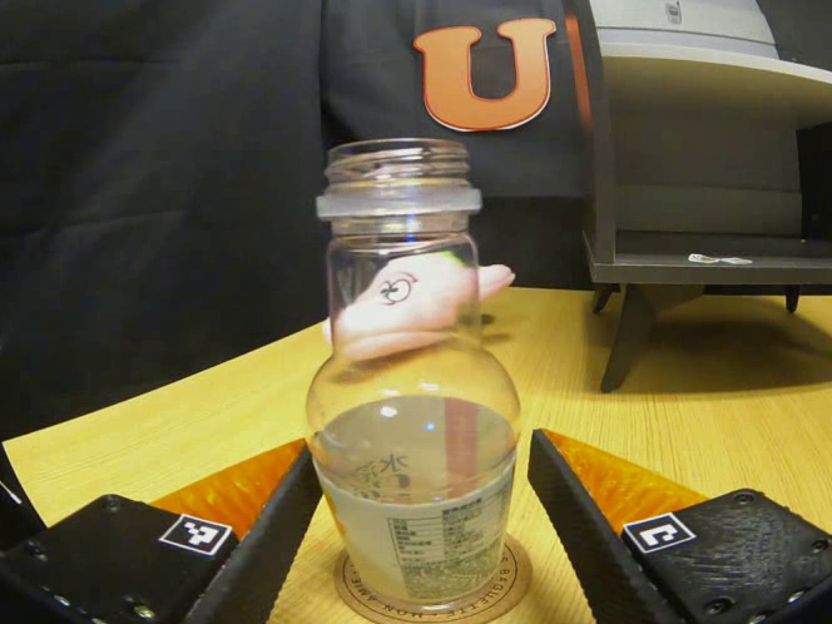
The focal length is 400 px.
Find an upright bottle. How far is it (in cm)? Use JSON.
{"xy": [414, 411], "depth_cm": 9.5}
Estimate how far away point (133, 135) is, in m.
0.540
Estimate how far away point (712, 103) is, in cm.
33.2
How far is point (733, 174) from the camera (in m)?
0.419
